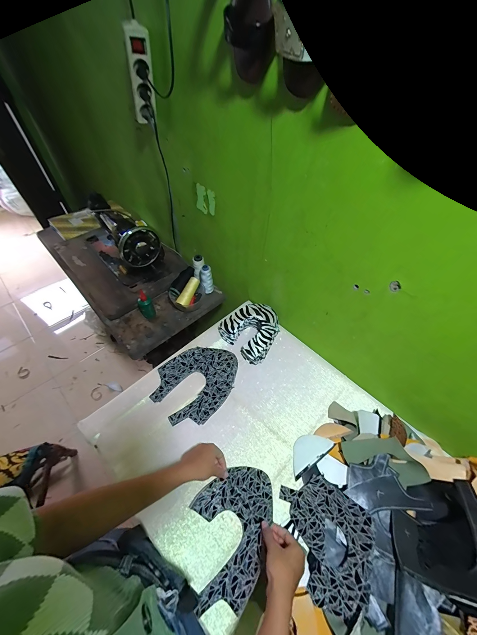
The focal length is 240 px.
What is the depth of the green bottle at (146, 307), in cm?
80.0
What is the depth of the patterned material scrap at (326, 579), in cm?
47.4
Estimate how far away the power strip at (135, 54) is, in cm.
58.4
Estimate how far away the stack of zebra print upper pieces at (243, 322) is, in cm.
76.1
